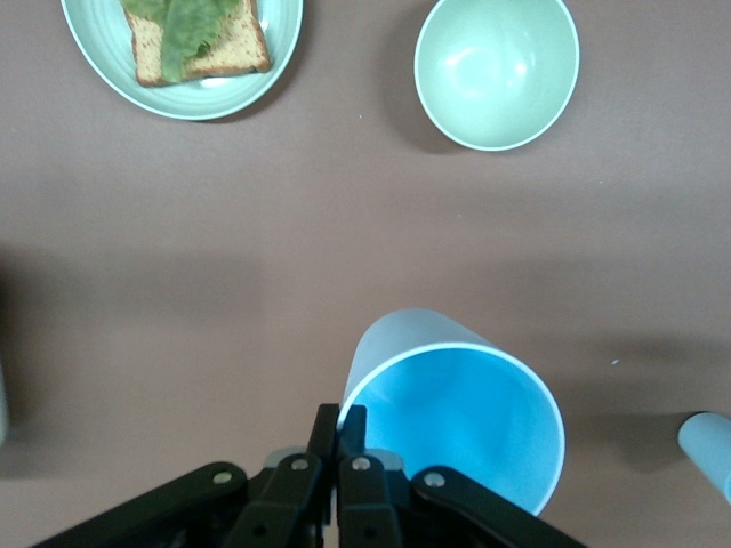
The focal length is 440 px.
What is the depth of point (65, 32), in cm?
38.9
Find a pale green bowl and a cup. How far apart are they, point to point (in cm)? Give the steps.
Pale green bowl: pixel (496, 63), depth: about 39.8 cm
Cup: pixel (450, 400), depth: about 22.4 cm
Offset in the image plane: about 26.7 cm
Depth offset = 39.8 - 22.4 = 17.4 cm
Distance = sqrt(offset in the image plane^2 + depth offset^2) = sqrt(26.7^2 + 17.4^2) = 31.9 cm
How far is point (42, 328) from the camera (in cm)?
45.9
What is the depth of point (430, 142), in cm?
42.4
